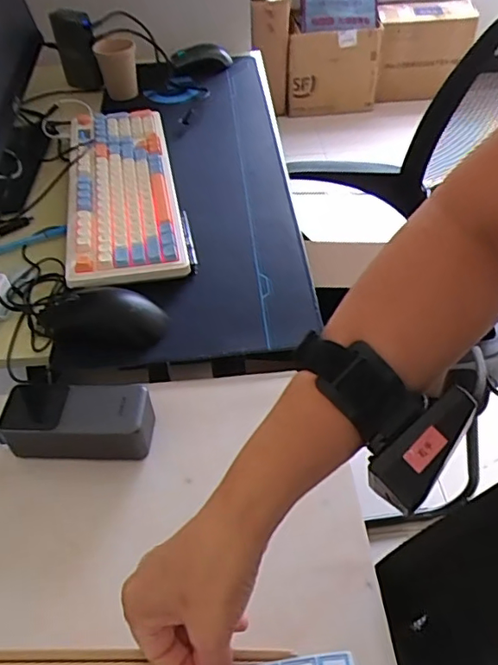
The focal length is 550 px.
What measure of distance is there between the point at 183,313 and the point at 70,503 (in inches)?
9.45

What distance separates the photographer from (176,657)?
31.8 centimetres

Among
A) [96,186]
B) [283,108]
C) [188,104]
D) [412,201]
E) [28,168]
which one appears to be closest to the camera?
[96,186]

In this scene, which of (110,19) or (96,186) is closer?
(96,186)

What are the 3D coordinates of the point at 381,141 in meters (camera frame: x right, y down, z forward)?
(0.559, -0.803, 2.309)

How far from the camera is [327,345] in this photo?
30.5 cm

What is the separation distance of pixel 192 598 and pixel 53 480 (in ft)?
0.908

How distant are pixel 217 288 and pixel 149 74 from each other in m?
0.665

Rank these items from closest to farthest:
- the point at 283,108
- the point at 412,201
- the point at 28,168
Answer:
the point at 28,168 < the point at 412,201 < the point at 283,108

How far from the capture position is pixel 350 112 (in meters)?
2.580

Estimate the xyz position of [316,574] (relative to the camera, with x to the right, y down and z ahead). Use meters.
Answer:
(0.055, 0.196, 0.448)

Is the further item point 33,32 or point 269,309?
point 33,32

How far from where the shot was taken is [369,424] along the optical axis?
0.297 meters

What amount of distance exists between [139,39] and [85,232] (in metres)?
0.626

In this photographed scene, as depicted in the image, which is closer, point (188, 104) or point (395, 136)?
point (188, 104)

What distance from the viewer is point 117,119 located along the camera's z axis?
901mm

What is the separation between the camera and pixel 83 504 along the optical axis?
0.499 m

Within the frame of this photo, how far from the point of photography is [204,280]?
67.9cm

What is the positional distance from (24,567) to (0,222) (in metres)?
0.500

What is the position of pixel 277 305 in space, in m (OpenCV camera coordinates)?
(0.033, -0.031, 0.628)

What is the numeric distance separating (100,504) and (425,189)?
32.86 inches

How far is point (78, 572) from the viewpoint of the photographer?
46.4 cm

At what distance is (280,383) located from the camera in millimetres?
575
